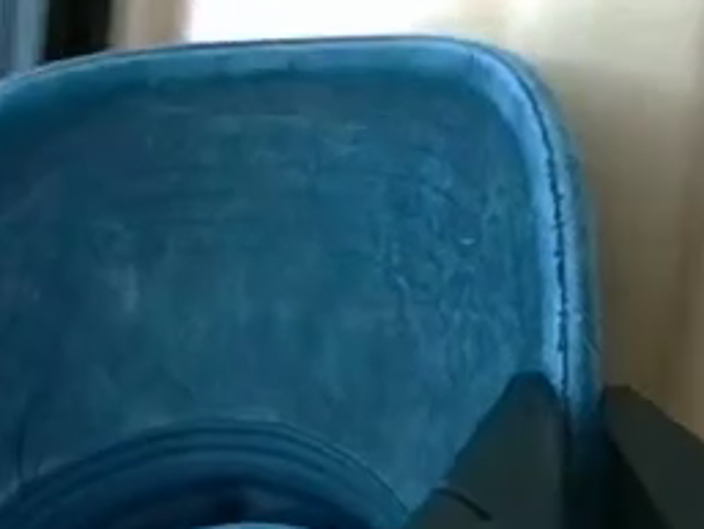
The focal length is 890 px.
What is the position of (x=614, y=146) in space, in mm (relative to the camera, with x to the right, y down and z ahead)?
(42, -19, 138)

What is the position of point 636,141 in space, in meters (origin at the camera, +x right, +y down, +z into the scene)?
(0.045, -0.020, 0.136)

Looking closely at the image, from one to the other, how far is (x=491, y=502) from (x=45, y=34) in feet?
0.564

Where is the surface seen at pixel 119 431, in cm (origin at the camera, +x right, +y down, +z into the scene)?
(-4.1, 3.1, 17.1)

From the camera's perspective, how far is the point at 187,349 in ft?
0.555

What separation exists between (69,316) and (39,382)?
1.3 cm

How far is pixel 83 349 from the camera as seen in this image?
172 millimetres

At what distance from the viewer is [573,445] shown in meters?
0.090

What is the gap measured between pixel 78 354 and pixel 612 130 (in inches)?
4.09

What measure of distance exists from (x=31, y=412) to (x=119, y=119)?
0.183 ft

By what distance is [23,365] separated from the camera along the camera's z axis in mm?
172

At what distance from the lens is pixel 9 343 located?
0.171 m

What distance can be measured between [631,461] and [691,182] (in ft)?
0.213

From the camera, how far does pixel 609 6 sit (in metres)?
0.137

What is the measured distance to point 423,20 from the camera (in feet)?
0.519

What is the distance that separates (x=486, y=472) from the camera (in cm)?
7.9

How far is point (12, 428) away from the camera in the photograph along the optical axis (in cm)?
17.2
